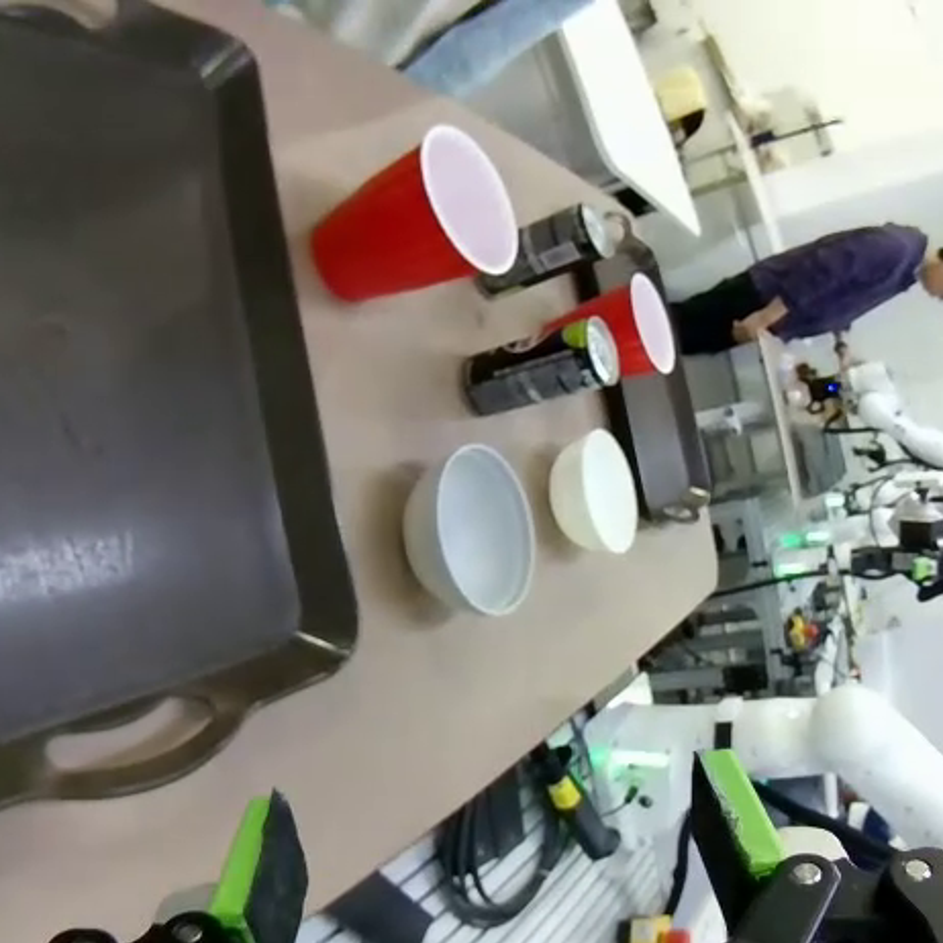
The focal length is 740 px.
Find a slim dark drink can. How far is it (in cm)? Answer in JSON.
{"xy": [576, 358], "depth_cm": 51.5}
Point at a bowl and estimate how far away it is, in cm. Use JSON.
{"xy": [468, 521], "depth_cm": 52.1}
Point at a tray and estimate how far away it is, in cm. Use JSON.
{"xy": [78, 529], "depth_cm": 28.8}
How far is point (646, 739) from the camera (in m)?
0.975
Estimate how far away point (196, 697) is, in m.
0.319
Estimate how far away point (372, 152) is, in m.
0.528
